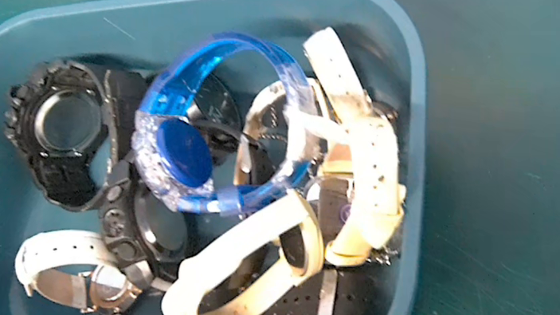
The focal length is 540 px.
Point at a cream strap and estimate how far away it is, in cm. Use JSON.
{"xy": [205, 270], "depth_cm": 21.5}
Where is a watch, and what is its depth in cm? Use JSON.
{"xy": [78, 97], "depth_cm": 27.9}
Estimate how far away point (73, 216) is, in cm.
30.2
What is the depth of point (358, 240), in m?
0.205
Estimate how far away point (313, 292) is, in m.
0.234
